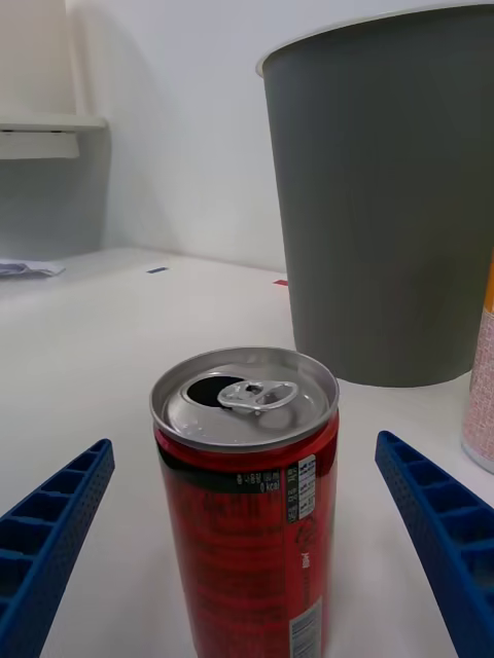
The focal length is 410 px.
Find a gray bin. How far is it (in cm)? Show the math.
Position in the image: (386, 207)
Edges: (374, 15), (374, 386)
Span in pixels = 386 - 15 = 371 px
Physical span ~ 22.7 cm
Distance = focal length * physical span / span in pixels = 410 * 22.7 / 371 = 25.1 cm
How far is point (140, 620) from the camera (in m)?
0.156
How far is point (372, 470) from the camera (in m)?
0.223
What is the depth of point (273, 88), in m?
0.267
